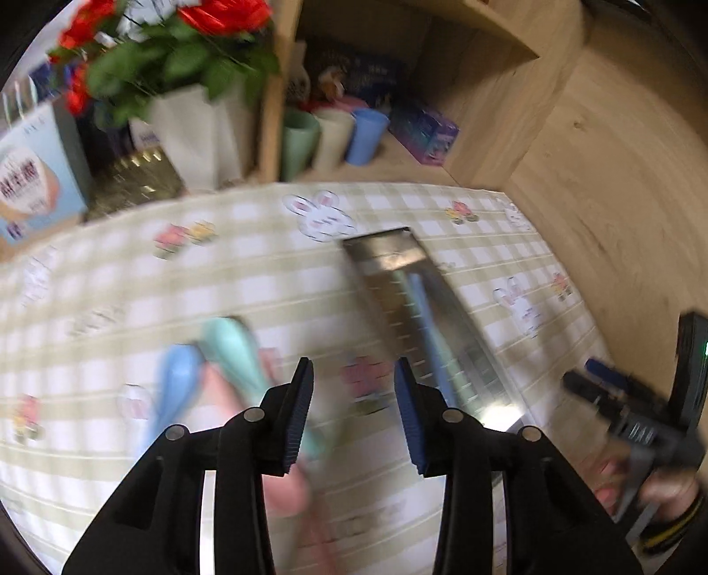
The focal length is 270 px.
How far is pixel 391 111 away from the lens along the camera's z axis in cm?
59.1

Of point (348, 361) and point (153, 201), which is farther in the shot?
point (153, 201)

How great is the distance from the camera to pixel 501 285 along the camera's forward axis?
14.32 inches

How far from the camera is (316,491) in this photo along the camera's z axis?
7.06 inches

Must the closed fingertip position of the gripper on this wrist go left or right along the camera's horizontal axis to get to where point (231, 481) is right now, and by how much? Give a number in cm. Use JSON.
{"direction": "left", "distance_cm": 2.8}

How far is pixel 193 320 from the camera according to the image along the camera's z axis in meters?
0.233

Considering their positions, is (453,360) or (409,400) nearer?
(409,400)

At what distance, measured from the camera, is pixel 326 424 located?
21.4 centimetres

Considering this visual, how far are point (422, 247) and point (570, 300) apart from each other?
36.5cm

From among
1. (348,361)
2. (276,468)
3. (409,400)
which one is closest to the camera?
(276,468)

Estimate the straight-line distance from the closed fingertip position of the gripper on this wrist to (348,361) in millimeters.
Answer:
124

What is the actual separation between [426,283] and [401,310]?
0.144 feet

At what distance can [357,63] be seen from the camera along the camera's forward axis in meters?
0.444

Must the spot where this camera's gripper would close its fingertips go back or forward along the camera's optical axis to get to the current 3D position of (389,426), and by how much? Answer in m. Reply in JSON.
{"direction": "forward", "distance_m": 0.094}

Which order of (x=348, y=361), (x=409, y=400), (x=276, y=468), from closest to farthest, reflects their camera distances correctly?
(x=276, y=468) < (x=409, y=400) < (x=348, y=361)

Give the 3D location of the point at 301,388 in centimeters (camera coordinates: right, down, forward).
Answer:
(-1.8, 3.4, 9.2)

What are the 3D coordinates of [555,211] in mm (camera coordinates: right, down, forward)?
(438, -178, 449)

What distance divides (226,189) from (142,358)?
0.275 metres

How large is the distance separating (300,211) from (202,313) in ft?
0.608

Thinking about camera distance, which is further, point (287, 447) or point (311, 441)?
point (311, 441)

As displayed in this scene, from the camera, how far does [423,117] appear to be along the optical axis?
50.0 centimetres

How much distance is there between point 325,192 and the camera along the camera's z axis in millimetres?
381

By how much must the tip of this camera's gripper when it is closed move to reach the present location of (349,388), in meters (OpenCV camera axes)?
(-0.002, 0.051, 0.107)

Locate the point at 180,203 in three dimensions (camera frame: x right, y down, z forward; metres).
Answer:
(-0.239, -0.126, 0.310)

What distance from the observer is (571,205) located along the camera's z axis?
0.406 meters

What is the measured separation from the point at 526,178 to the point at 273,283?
0.588 meters

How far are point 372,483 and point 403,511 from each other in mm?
42
